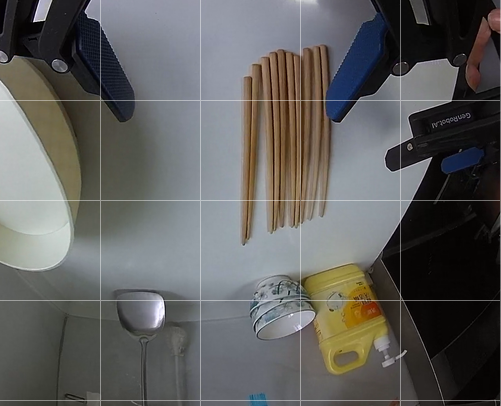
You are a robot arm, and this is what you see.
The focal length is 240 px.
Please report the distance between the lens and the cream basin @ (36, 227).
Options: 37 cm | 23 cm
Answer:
23 cm
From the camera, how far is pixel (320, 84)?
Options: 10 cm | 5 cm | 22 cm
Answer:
22 cm
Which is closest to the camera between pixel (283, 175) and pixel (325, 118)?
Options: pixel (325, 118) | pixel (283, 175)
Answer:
pixel (325, 118)
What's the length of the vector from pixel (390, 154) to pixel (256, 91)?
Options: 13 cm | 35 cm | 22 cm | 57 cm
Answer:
13 cm
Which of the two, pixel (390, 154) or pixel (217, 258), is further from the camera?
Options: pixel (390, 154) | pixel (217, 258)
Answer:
pixel (217, 258)
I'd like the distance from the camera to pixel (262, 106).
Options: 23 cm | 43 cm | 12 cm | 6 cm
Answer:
23 cm
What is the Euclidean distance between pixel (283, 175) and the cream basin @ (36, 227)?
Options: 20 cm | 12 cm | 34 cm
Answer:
34 cm
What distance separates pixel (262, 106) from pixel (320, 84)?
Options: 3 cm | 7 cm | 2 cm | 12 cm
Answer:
7 cm
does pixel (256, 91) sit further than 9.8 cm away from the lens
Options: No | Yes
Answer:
Yes
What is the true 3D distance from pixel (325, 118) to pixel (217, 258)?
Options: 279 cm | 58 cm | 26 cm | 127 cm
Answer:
26 cm
